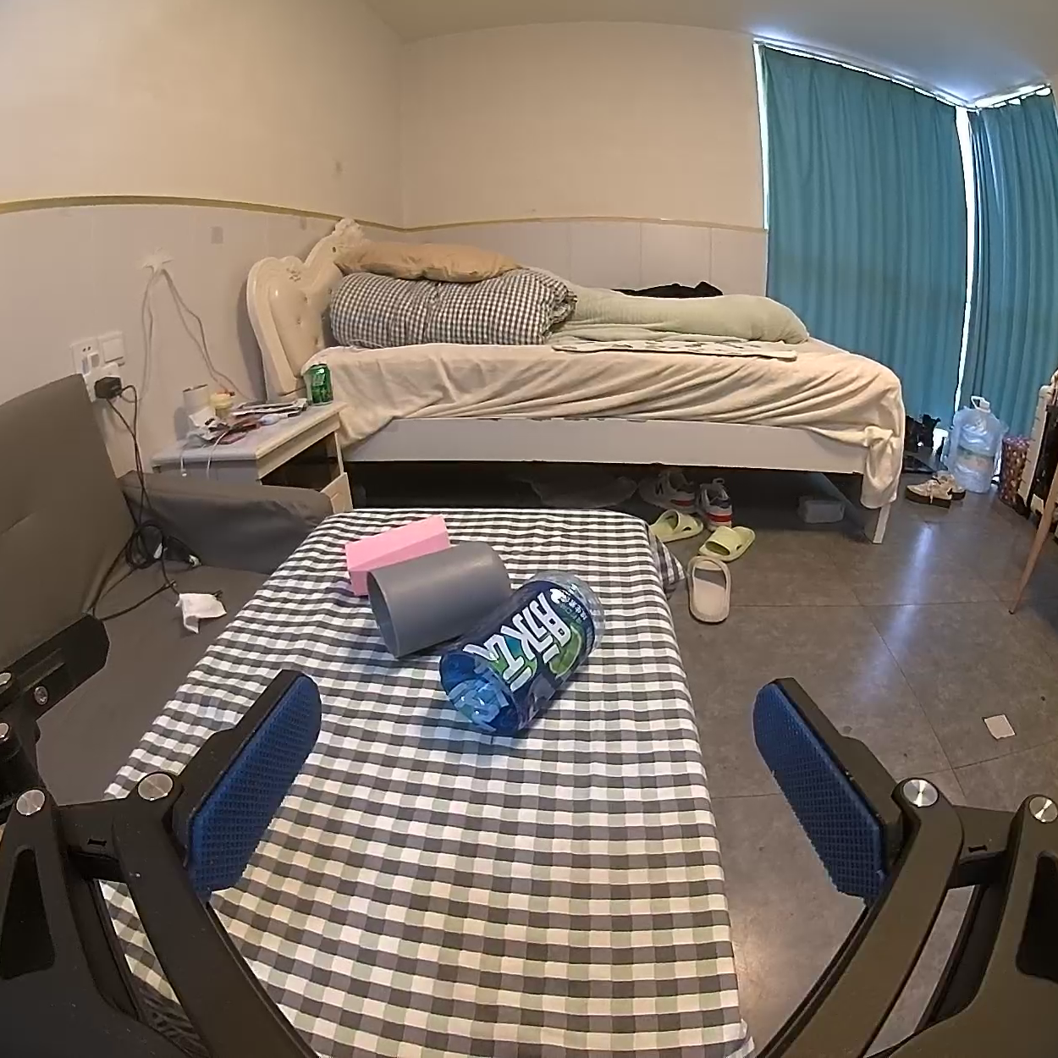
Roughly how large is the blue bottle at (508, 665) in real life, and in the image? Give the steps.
Physical size ≈ 12.2 cm
Edge pixels: (461, 713), (587, 586)
Apparent size = √((587 − 461)² + (713 − 586)²) = 179 px
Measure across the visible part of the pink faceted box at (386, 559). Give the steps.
Physical size ≈ 9.5 cm
Edge pixels: (348, 572), (447, 539)
Apparent size = √((447 − 348)² + (572 − 539)²) = 104 px
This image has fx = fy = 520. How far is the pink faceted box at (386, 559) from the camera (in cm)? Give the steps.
Distance from the camera = focal length × physical size ÷ apparent size = 520 × 9.5 ÷ 104 = 47.5 cm
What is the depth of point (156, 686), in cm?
59.4
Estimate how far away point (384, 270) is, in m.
1.773
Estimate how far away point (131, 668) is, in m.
0.618
